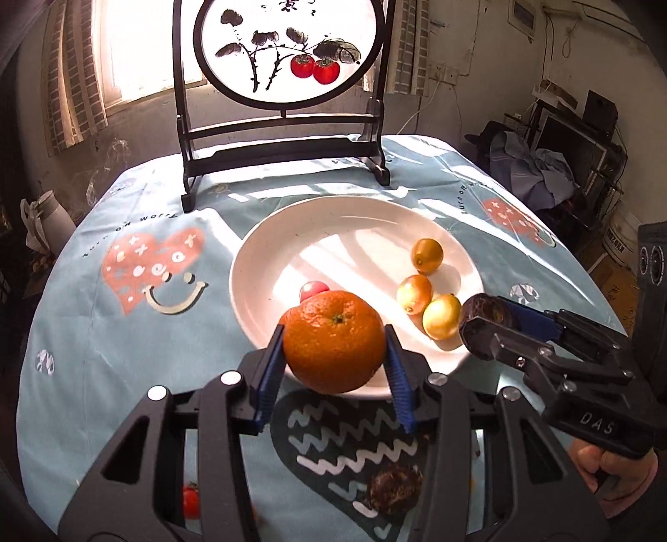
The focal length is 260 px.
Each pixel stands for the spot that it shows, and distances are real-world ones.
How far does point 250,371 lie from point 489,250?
1.122 ft

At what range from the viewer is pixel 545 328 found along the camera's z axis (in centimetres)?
12.3

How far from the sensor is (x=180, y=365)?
0.187m

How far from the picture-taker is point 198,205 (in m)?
0.362

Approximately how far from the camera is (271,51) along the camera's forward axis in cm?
28.9

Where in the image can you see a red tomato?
(191, 503)

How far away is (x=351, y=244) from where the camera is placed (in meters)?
0.309

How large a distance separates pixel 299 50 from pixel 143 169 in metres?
0.448

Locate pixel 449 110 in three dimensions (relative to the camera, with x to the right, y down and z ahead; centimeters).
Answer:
(57.5, -76.2, 101.0)

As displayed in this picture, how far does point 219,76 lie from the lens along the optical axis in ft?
1.000

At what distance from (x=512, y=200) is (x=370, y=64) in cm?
39.7

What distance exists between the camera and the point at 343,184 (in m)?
0.414

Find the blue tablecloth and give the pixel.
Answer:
[104, 334]

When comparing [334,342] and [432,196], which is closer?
[334,342]

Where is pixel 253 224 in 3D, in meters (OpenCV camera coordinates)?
(-0.107, -0.052, 0.327)

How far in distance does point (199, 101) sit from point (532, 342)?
111.7cm

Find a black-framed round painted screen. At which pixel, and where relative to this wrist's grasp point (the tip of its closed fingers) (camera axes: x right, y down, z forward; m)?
(288, 54), offset (-0.071, -0.363, 0.167)

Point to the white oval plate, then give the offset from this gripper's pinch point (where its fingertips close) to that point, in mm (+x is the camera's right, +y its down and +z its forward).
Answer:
(267,259), offset (-71, -40, 140)

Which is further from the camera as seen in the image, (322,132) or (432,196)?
(322,132)

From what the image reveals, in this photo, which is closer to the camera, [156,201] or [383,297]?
[383,297]

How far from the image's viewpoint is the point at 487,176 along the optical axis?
20.39 inches
